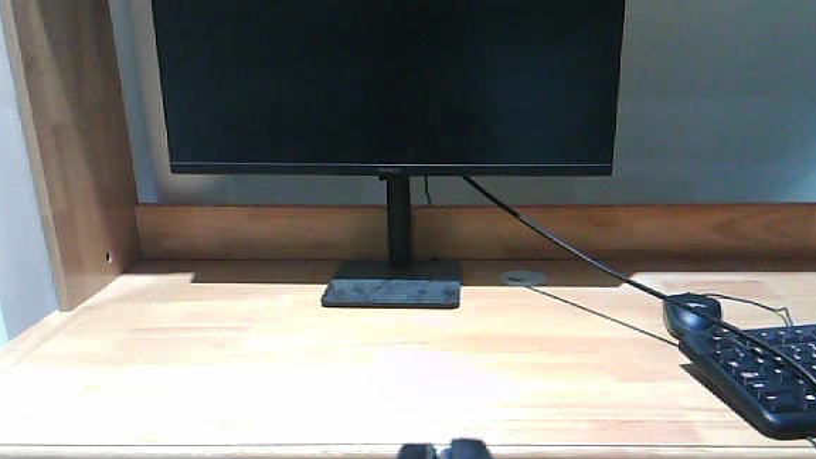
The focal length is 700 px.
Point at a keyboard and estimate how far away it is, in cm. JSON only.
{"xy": [777, 388], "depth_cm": 60.0}
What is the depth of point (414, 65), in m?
0.813
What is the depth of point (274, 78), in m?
0.817
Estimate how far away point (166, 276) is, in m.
0.964
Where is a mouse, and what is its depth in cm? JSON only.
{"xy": [689, 318], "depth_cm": 76.1}
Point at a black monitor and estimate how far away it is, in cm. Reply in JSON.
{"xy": [387, 85], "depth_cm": 82.1}
